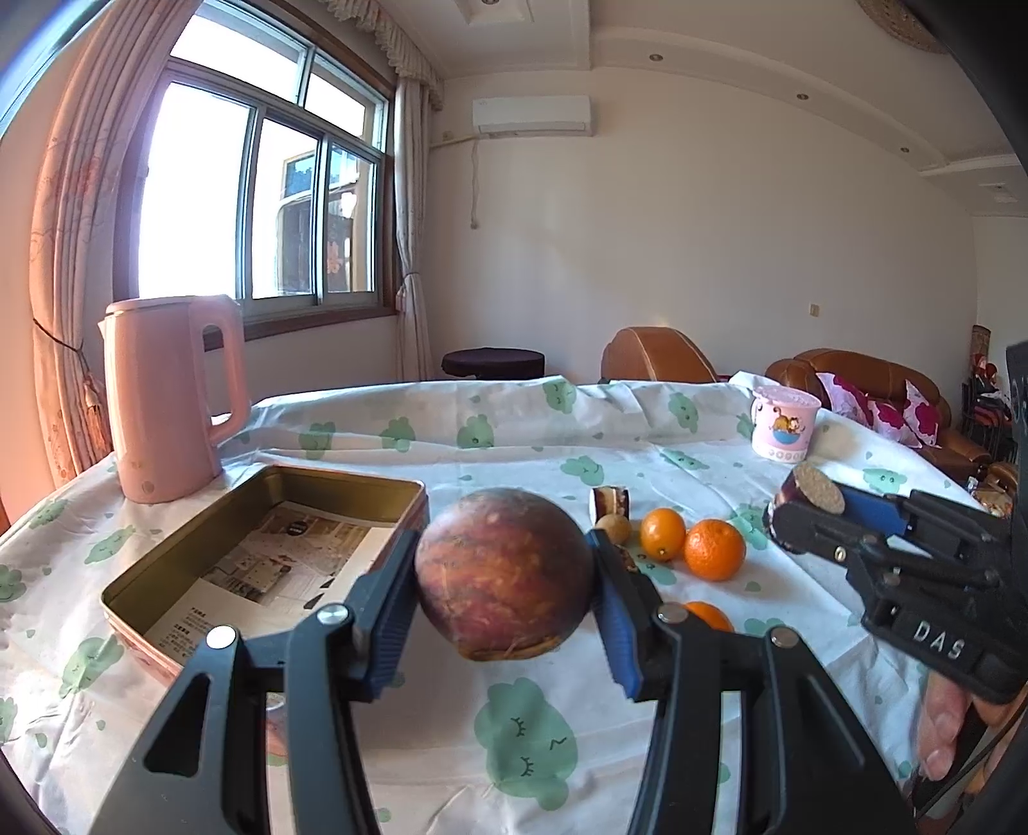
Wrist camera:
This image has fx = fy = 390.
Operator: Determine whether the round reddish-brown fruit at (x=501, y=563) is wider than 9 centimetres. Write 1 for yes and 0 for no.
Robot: 0
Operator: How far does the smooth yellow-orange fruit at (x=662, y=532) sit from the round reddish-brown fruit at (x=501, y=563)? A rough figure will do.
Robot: 21 centimetres
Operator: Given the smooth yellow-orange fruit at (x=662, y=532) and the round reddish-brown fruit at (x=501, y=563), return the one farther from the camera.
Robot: the smooth yellow-orange fruit
